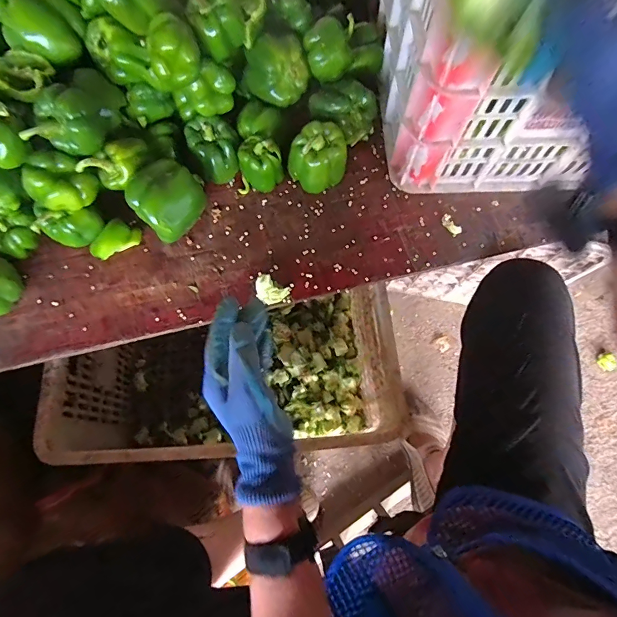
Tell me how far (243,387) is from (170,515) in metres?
0.472

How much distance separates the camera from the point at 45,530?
20.79 inches

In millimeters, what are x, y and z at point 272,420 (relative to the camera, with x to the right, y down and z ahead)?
(-31, 97, 334)

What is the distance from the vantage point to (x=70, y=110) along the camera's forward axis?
0.438 metres

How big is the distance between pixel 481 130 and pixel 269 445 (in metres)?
0.441

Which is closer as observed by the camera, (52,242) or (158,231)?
(158,231)

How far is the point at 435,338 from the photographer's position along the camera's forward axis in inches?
34.69

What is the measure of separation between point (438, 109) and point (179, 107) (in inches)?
14.17

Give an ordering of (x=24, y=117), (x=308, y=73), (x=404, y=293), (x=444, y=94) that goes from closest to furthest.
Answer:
(x=444, y=94) → (x=24, y=117) → (x=308, y=73) → (x=404, y=293)

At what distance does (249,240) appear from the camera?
558mm

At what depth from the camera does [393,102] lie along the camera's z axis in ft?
1.872

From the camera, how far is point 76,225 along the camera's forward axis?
513 mm

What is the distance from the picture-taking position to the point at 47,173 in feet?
1.485

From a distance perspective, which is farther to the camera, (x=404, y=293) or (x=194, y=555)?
(x=404, y=293)

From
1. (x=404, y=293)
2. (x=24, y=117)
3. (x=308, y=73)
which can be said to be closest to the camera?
(x=24, y=117)

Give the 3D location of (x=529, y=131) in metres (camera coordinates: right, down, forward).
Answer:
(0.269, -0.215, 0.472)

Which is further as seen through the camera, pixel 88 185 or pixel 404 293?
pixel 404 293

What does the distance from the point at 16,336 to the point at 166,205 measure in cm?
26.6

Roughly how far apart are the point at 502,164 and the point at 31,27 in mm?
614

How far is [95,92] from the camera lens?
48.1 centimetres

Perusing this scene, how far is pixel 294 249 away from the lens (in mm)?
552

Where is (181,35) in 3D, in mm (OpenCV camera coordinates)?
(-146, -314, 446)

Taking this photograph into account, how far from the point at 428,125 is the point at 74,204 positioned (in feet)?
1.462
